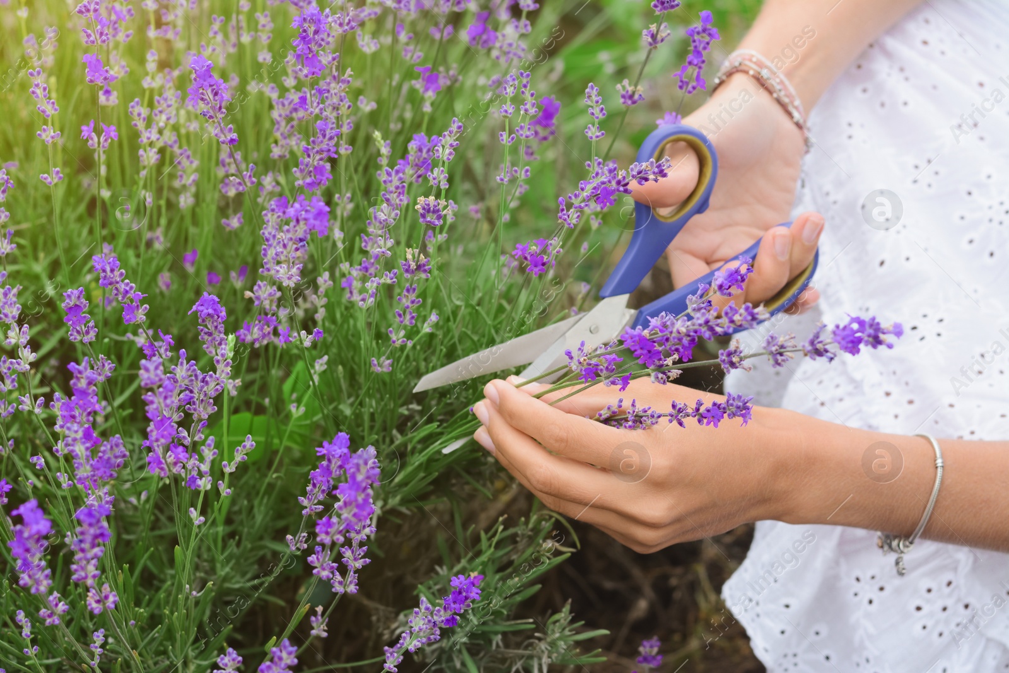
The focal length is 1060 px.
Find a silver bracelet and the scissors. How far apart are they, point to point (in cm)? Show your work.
Silver bracelet: pixel (909, 541), depth ≈ 47.8 cm
Scissors: pixel (620, 282), depth ≈ 48.7 cm
Offset in the image plane ≈ 17.4 cm
Depth offset = 48.7 − 47.8 = 0.9 cm
Total distance = √(offset in the image plane² + depth offset²) = √(17.4² + 0.9²) = 17.4 cm
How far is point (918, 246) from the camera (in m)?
0.542
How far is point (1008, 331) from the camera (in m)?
0.510
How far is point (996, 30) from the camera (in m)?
0.601
